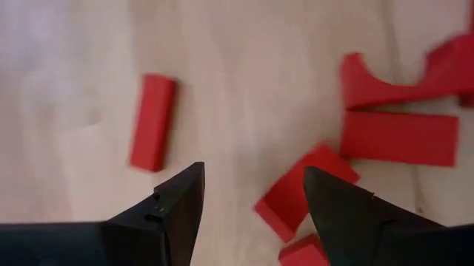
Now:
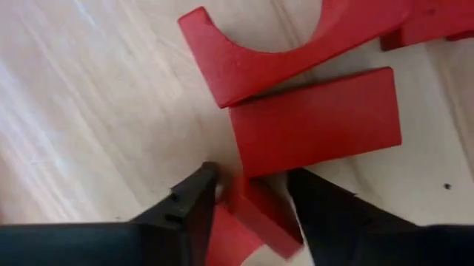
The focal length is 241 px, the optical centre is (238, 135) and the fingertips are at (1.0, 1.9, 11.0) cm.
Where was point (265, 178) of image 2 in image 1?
[350, 158]
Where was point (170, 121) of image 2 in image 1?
[307, 110]
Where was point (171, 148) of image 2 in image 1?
[301, 124]
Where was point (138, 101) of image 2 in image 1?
[295, 94]
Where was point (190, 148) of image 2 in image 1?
[311, 128]
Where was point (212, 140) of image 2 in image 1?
[324, 128]
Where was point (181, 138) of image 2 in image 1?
[308, 121]
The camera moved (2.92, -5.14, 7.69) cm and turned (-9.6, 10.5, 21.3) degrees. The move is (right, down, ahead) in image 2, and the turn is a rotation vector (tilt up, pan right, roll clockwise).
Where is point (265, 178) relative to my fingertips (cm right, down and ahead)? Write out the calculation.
In image 1: (350, 158)
Lens distortion: small
With the camera's turn undone = (350, 158) rotated by (9.6, -10.5, -21.3) degrees = (295, 86)
Disparity in y = 86 − 178 = -92 px
Pixels from centre = 86 − 135 = -49 px
Depth = (focal length × move down − pixels from centre × move ahead) / disparity = (241 × (-5.14) − (-49) × 7.69) / (-92) = (-1238.74 − (-376.81)) / (-92) = -861.93 / (-92) = 9.4 cm
Right of the camera = (x − centre x) × depth / focal length = (265 − 238) × 9.4 / 241 = 1.1 cm
Down from the camera = (y − centre y) × depth / focal length = (178 − 135) × 9.4 / 241 = 1.7 cm
Offset = (right, down, depth) − fingertips = (1.1, 1.7, 9.4) − (1.0, 1.9, 11.0) = (0.1, -0.2, -1.6) cm
Would closing now pinch that exact spot? yes
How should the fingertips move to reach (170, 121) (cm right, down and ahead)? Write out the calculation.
In image 1: (307, 110)
Lens distortion: small
With the camera's turn undone = (307, 110) rotated by (9.6, -10.5, -21.3) degrees = (243, 55)
Disparity in x = 243 − 170 = 73 px
Pixels from centre = 243 − 238 = 5 px
Depth = (focal length × move right − pixels from centre × move ahead) / disparity = (241 × 2.92 − 5 × 7.69) / 73 = (703.72 − 38.45) / 73 = 665.27 / 73 = 9.1 cm
Right of the camera = (x − centre x) × depth / focal length = (170 − 238) × 9.1 / 241 = -2.6 cm
Down from the camera = (y − centre y) × depth / focal length = (121 − 135) × 9.1 / 241 = -0.5 cm
Offset = (right, down, depth) − fingertips = (-2.6, -0.5, 9.1) − (1.0, 1.9, 11.0) = (-3.6, -2.4, -1.9) cm
Would closing now pinch that exact spot? no
